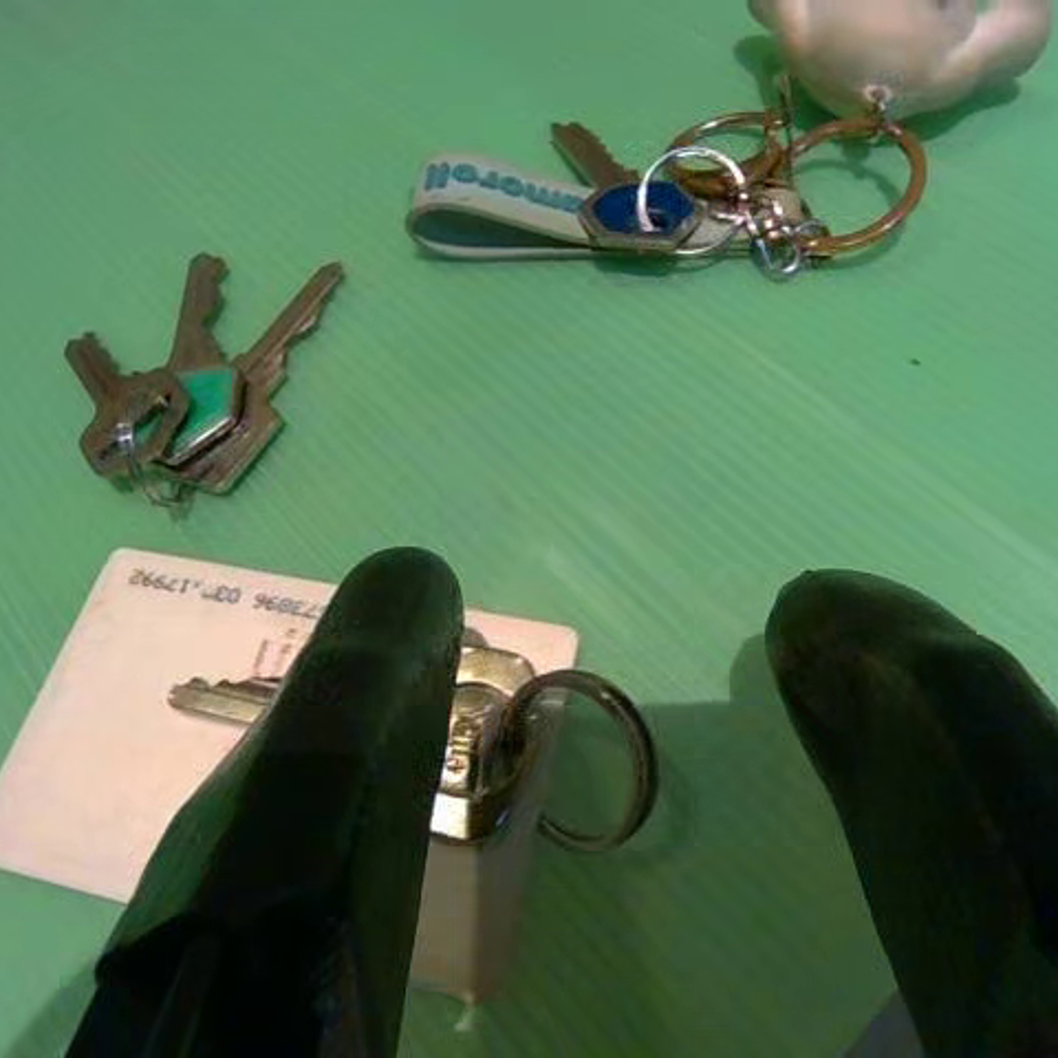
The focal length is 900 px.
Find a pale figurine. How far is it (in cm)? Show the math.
Pixel: (904, 34)
Endpoints: (783, 59), (1037, 59)
Apparent span = 1037 − 783 = 254 px
Actual span ≈ 4.6 cm
Depth = focal length × actual span ÷ apparent span = 900 × 4.6 ÷ 254 = 16.3 cm
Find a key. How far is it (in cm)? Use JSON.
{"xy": [486, 739], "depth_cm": 11.7}
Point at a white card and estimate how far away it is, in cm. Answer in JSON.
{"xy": [113, 704], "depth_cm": 13.6}
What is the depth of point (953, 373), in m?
0.146
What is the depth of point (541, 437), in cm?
15.1
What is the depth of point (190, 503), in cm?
15.5
